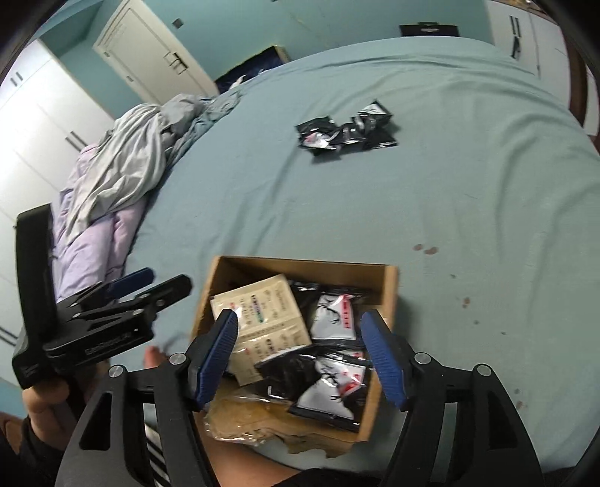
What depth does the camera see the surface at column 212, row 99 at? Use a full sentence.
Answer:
The surface at column 212, row 99 sits 37.6 inches from the camera.
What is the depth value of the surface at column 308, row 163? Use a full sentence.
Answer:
The distance from the camera to the surface at column 308, row 163 is 13.3 inches.
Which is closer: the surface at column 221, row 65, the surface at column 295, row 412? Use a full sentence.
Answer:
The nearer to the camera, of the surface at column 221, row 65 and the surface at column 295, row 412, is the surface at column 295, row 412.
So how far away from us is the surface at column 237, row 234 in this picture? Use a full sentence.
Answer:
The surface at column 237, row 234 is at a depth of 13.0 inches.
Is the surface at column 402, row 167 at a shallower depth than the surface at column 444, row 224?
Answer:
no
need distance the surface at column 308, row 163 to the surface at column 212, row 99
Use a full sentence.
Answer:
The straight-line distance between the surface at column 308, row 163 and the surface at column 212, row 99 is 40.4 inches.
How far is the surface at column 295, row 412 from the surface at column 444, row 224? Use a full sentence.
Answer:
Measured point to point, the surface at column 295, row 412 and the surface at column 444, row 224 are 8.9 inches apart.
